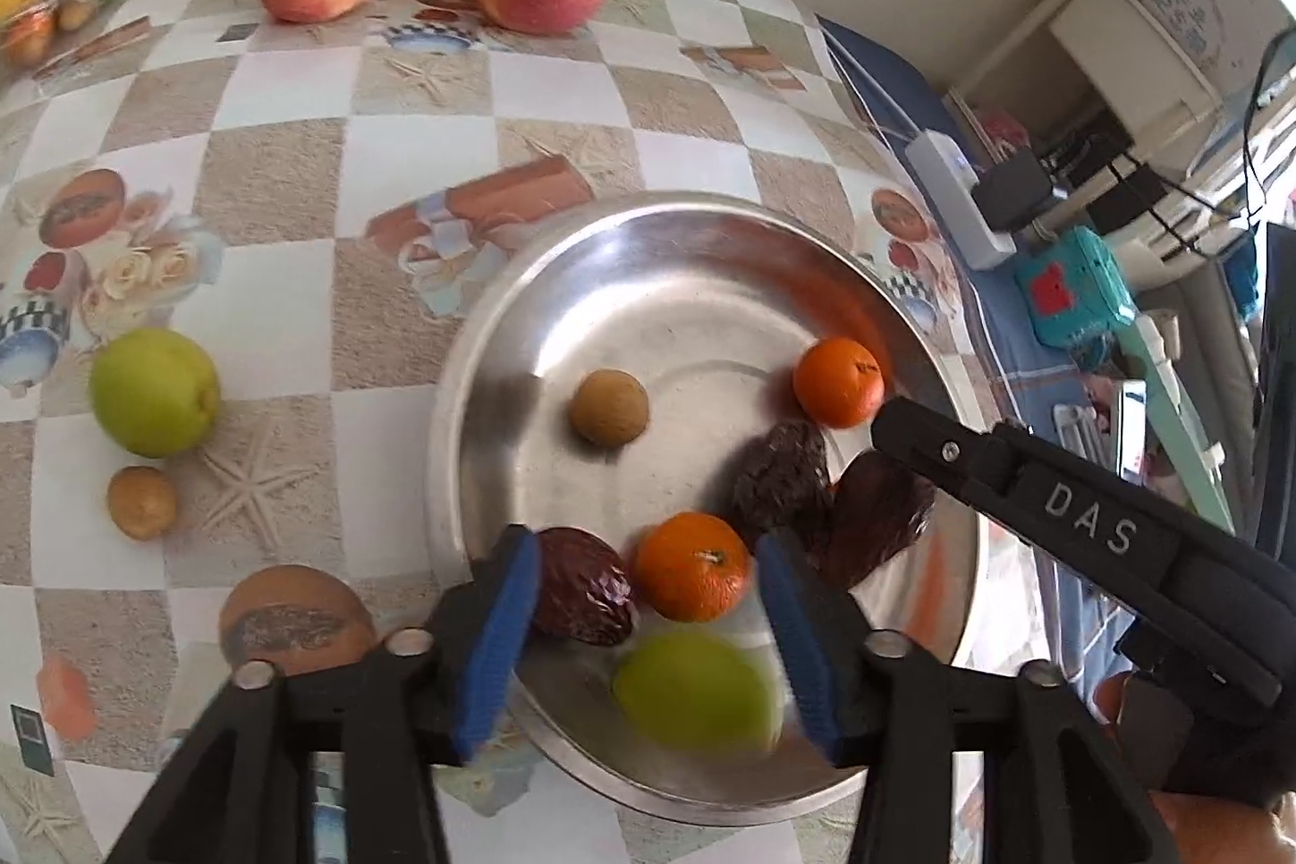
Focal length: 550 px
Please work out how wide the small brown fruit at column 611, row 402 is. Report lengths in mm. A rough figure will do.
26

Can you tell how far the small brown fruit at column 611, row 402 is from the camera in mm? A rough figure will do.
177

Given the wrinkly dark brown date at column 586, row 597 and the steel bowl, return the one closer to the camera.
wrinkly dark brown date

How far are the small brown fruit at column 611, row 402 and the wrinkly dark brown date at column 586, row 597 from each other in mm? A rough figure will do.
63

